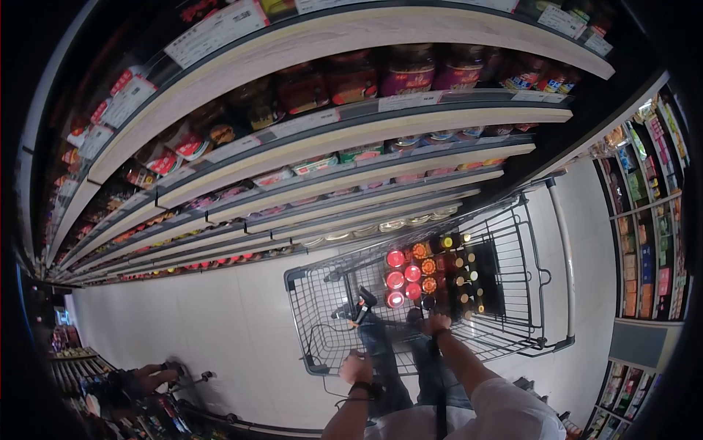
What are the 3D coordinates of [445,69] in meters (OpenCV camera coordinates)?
(0.118, -0.198, 0.233)

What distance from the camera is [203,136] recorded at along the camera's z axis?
0.893 feet

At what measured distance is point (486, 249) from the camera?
2.175 ft

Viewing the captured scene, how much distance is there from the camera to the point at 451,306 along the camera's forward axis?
2.416 ft

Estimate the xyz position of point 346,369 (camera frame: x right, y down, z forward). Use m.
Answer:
(-0.027, 0.430, 0.541)

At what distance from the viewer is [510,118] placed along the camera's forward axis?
0.296 metres

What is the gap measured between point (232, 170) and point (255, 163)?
0.042 m

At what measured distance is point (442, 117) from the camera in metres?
0.291

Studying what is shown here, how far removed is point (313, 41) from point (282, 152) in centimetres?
18.4

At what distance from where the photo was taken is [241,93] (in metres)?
0.235

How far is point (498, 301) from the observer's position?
61.5 centimetres

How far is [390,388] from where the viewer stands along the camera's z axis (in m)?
0.595

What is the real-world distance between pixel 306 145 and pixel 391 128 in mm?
121

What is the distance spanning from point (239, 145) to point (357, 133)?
17.3 cm

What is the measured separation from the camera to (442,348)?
1.715 feet

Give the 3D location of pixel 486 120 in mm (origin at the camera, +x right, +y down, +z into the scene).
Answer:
(211, -159, 296)

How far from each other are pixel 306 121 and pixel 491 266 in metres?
0.698

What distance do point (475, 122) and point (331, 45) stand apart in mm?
262
